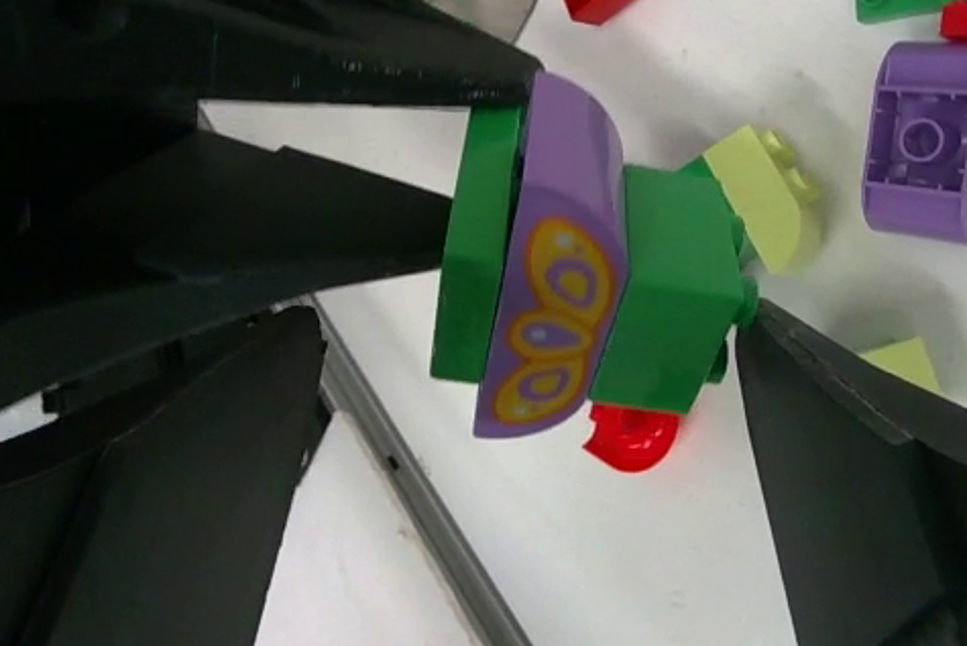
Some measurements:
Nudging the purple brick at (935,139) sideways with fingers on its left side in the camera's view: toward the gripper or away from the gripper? Away from the gripper.
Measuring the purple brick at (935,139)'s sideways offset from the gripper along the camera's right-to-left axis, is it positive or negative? Negative.
